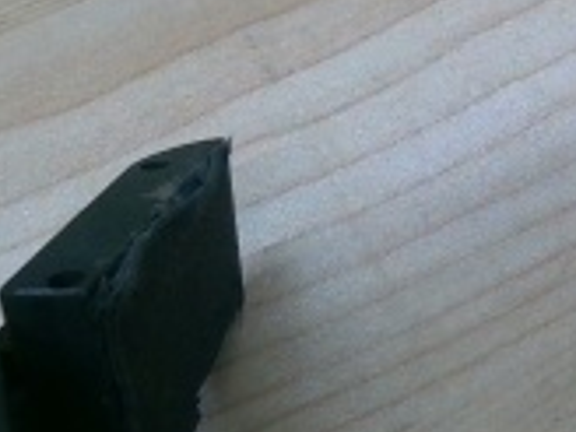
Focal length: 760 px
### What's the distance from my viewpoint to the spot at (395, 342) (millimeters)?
99 mm

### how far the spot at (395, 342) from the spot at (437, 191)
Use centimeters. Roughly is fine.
2 cm

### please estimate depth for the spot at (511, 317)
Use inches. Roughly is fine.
4 in

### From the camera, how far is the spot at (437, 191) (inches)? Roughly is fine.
4 in

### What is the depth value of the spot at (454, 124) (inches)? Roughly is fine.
4 in

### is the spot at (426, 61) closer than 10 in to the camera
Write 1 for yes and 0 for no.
1

